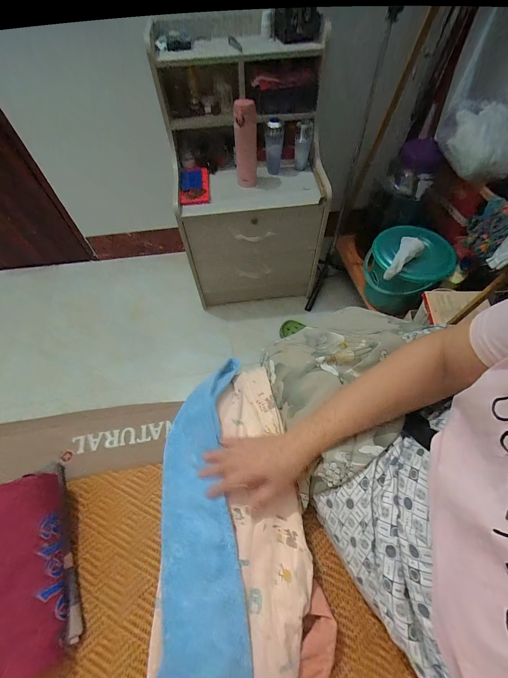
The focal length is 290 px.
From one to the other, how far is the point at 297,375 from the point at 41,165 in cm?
137.9

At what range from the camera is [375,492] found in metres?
0.363

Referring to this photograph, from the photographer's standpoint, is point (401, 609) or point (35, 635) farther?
point (35, 635)

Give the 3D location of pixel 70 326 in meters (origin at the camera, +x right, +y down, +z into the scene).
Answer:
(-0.845, -0.055, 1.312)

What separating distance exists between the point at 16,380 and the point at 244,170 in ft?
4.347

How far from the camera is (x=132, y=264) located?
144.4 cm

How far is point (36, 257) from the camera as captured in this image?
1524mm

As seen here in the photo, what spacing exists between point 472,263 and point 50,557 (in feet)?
4.008

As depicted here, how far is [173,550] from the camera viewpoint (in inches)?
14.76

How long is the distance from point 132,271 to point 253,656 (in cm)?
142.9

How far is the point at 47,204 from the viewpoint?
124.1 centimetres

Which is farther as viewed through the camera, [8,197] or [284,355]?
[8,197]

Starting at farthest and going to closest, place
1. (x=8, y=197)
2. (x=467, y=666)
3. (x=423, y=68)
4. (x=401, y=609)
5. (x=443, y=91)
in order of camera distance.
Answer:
(x=8, y=197), (x=443, y=91), (x=423, y=68), (x=401, y=609), (x=467, y=666)

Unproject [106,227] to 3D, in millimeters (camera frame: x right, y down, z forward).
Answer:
(-717, -542, 1385)

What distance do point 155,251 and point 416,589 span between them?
1.575m

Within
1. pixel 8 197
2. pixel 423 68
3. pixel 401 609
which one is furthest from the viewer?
pixel 8 197

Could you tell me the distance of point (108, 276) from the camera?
4.678ft

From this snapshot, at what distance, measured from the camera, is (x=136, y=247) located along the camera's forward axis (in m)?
1.495

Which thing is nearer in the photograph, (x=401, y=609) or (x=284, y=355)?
(x=401, y=609)

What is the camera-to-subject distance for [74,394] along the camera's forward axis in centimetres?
119.9

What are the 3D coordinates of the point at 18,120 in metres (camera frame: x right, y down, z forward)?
(-0.838, -0.776, 1.017)

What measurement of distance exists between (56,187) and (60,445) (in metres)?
1.238

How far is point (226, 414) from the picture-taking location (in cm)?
48.6
